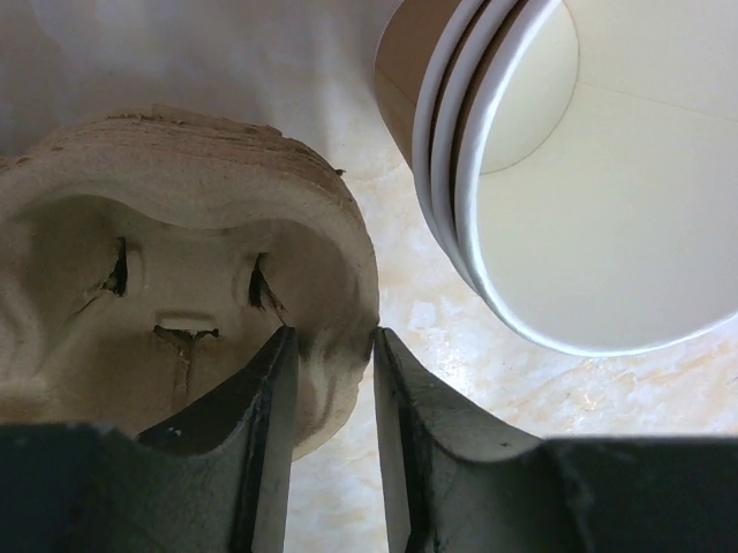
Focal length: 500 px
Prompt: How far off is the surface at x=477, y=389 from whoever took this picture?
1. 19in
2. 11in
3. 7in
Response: 2.

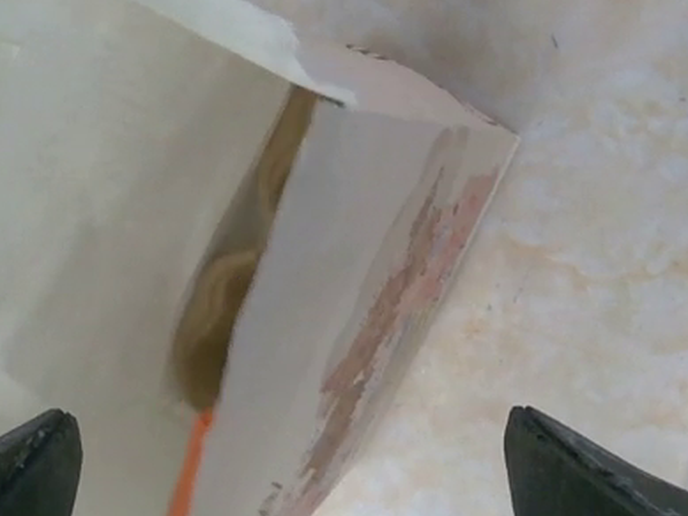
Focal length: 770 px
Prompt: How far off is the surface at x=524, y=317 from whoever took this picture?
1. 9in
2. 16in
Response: 2.

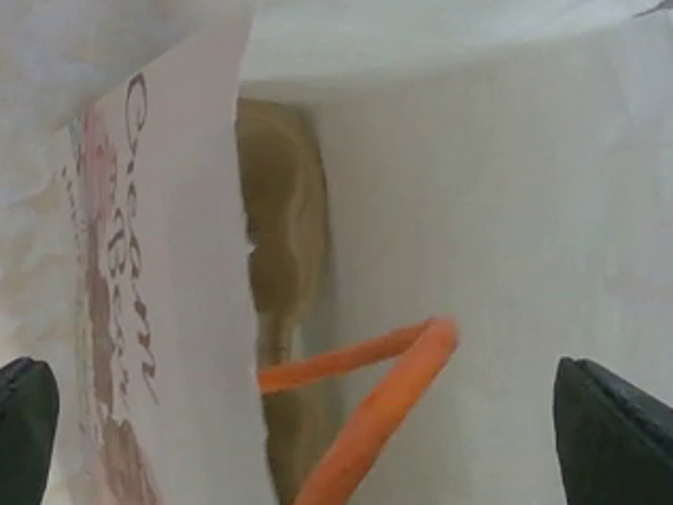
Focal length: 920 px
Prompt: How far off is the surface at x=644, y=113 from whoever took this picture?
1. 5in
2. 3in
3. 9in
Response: 3.

